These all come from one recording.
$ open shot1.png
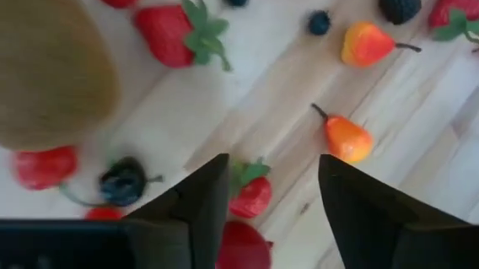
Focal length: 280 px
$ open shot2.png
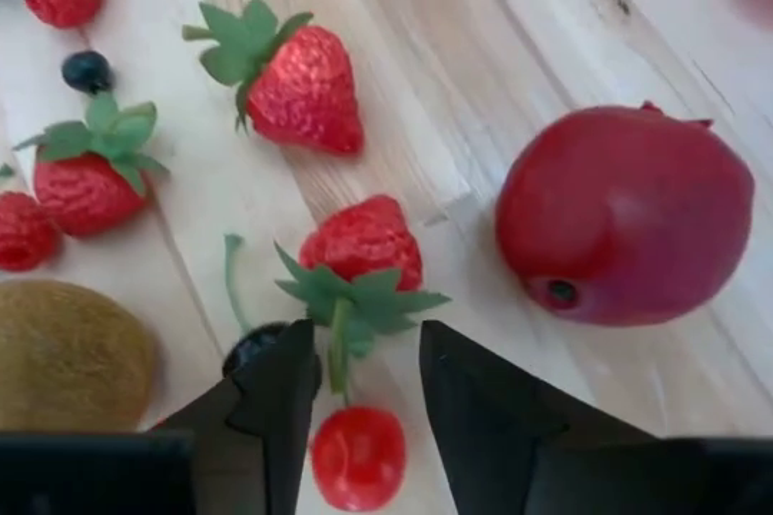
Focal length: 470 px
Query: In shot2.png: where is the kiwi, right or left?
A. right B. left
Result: B
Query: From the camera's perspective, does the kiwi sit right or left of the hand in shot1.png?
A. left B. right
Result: A
